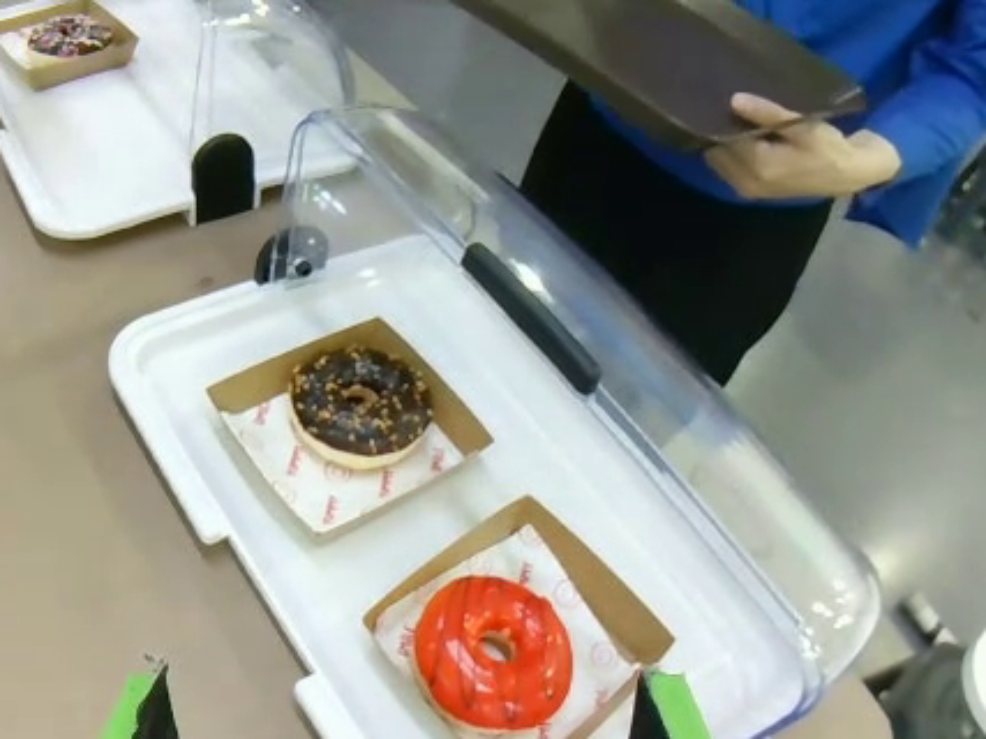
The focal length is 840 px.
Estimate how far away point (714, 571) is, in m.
0.54
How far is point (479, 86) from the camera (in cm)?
263.1
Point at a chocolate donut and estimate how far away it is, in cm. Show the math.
Position in the image: (363, 407)
Edges: (292, 407), (430, 407)
Apparent span = 430 - 292 = 138 px
Real span ≈ 9.0 cm
Distance from the camera = focal length * real span / apparent span = 840 * 9.0 / 138 = 54.8 cm
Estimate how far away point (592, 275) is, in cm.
40.6
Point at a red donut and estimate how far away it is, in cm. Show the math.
Position in the image: (495, 661)
Edges: (414, 653), (571, 653)
Apparent span = 571 - 414 = 157 px
Real span ≈ 8.9 cm
Distance from the camera = focal length * real span / apparent span = 840 * 8.9 / 157 = 47.6 cm
